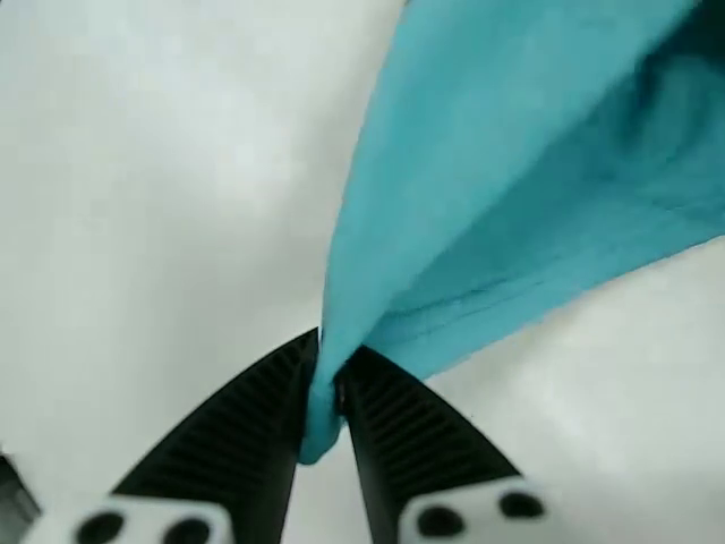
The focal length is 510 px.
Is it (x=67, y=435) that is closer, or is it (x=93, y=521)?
(x=93, y=521)

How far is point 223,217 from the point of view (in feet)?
1.035

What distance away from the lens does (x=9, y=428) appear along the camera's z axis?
442 mm

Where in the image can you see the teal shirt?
[510, 170]

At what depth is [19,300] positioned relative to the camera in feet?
1.308

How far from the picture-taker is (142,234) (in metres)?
0.341

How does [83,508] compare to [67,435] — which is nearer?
[83,508]

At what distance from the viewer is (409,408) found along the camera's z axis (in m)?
0.107

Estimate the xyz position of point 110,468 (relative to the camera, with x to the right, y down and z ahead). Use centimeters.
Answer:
(-19.9, 15.5, 40.6)

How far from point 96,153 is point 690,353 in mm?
365

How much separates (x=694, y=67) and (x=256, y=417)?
0.701 feet

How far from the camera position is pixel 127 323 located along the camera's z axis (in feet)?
1.191

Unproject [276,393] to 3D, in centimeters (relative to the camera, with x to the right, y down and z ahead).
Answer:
(-1.8, 2.6, 10.9)

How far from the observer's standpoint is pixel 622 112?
21.4 cm

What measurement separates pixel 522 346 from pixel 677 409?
0.077 m

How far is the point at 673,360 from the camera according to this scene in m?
0.246

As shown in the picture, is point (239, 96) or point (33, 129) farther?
point (33, 129)

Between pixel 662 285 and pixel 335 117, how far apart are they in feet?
0.603
